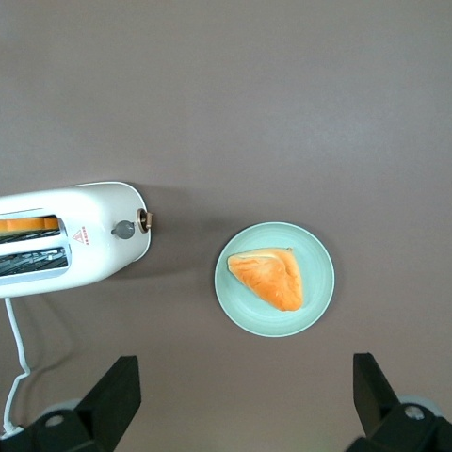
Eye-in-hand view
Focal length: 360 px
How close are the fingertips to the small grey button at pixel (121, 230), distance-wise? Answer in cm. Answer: Looks like 37.0 centimetres.
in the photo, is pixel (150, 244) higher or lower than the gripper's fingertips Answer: Pixel (150, 244) is higher in the photo.
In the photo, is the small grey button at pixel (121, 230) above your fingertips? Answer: Yes.
